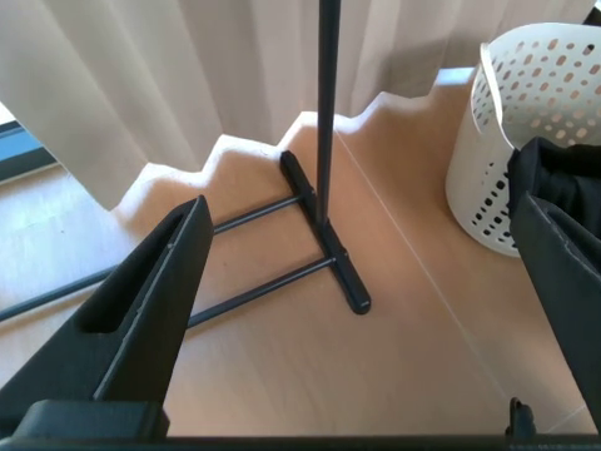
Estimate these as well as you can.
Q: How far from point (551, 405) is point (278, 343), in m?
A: Around 0.521 metres
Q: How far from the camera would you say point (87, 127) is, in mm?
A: Around 735 millimetres
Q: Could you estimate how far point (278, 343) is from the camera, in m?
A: Around 0.790 metres
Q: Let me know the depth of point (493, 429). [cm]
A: Around 69.0 centimetres
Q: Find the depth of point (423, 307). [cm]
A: Around 81.2 centimetres
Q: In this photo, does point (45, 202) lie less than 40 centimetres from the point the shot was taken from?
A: No
